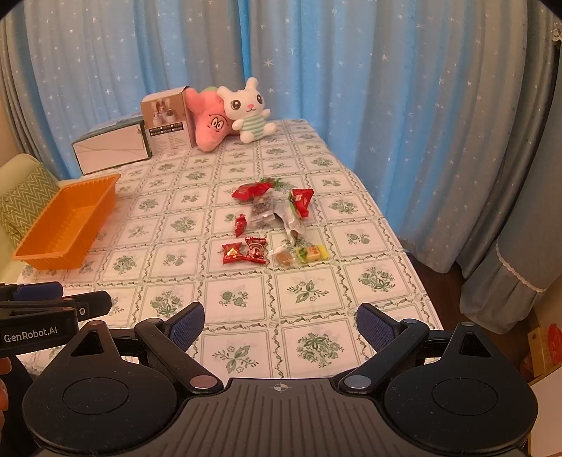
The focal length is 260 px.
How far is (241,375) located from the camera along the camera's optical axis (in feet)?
0.896

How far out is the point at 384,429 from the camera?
40mm

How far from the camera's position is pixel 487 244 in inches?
39.72

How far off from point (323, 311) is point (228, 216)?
10.08 inches

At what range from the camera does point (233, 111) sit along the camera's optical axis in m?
0.655

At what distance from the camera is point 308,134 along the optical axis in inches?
29.41

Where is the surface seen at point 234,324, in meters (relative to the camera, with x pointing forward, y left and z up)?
(0.322, 0.059, -0.104)

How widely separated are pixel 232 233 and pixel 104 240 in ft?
0.907

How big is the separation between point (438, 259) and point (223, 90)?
126.8 cm

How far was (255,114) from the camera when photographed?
67.5cm

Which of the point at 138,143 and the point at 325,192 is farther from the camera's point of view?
the point at 138,143

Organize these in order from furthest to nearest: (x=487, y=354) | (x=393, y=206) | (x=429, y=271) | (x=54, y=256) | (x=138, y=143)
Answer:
(x=429, y=271) > (x=393, y=206) > (x=138, y=143) > (x=54, y=256) > (x=487, y=354)

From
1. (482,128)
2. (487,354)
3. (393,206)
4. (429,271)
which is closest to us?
(487,354)

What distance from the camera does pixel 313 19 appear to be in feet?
2.116

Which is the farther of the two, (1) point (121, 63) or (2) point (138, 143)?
(1) point (121, 63)

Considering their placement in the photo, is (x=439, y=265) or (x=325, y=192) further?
(x=439, y=265)

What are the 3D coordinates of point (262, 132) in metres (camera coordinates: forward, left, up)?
(0.709, 0.051, 0.320)

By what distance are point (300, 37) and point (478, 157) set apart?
0.832 meters

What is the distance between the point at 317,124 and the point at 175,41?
25.63 inches

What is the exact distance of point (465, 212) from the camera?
3.214ft

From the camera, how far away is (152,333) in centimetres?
7.8

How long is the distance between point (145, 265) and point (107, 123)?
663mm

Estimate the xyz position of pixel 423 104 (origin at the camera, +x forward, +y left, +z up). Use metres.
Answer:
(0.795, -0.547, 0.531)
